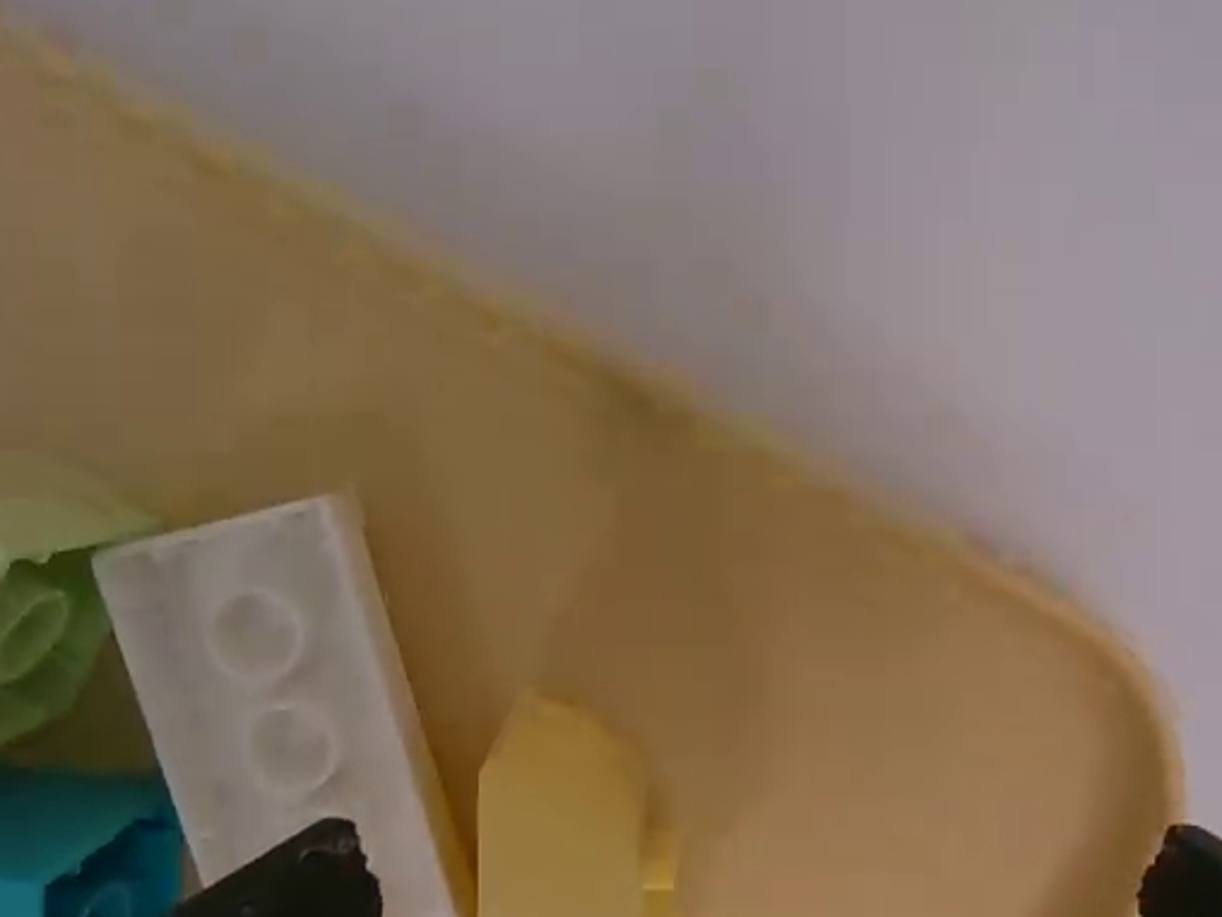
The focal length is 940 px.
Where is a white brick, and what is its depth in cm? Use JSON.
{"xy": [301, 747], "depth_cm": 12.7}
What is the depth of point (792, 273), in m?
0.14
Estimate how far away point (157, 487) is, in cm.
13.4
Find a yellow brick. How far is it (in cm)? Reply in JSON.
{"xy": [559, 915], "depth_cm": 11.3}
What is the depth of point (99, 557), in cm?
12.1
